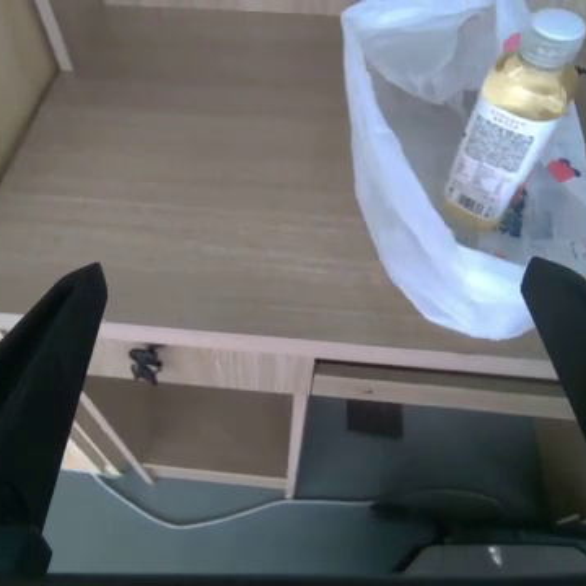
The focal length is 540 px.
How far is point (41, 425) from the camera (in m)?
0.10
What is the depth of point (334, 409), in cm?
116.1
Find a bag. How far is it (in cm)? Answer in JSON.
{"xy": [427, 46], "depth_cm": 53.4}
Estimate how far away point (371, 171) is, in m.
0.43
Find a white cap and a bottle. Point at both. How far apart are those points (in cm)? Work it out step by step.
White cap: at (557, 31), depth ≈ 35.9 cm
Bottle: at (531, 80), depth ≈ 38.2 cm
Difference in the image plane ≈ 2.4 cm
Depth difference = 38.2 − 35.9 = 2.3 cm
Straight-line distance = √(difference in the image plane² + depth difference²) = √(2.4² + 2.3²) = 3.3 cm
